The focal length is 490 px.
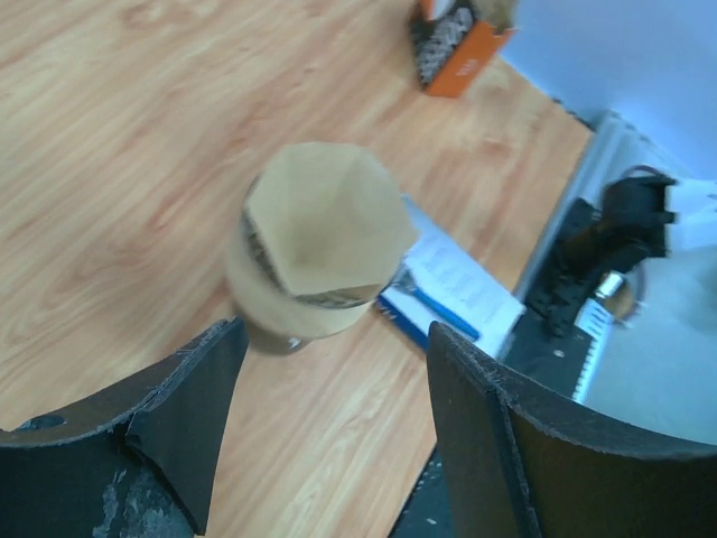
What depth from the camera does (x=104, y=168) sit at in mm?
473

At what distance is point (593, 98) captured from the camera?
2.615 ft

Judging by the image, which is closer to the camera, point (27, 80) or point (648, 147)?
point (27, 80)

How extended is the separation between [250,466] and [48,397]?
0.593ft

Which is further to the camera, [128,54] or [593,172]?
[593,172]

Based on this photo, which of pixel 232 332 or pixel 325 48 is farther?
pixel 325 48

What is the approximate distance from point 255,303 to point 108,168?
0.855 ft

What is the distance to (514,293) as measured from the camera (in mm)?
600

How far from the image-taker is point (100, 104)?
495mm

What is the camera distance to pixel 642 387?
615mm

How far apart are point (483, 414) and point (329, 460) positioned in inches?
15.54

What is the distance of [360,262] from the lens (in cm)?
29.8

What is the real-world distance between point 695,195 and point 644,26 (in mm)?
331

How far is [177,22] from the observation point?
565 mm

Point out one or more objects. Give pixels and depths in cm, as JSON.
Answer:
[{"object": "orange box", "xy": [456, 39], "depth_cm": 59.0}, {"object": "filter", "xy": [327, 224], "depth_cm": 33.4}]

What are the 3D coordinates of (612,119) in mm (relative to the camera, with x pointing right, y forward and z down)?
(402, 786, -237)

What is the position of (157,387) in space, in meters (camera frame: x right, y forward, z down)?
(-0.038, 0.089, 0.022)

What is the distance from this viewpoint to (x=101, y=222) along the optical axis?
1.490 ft
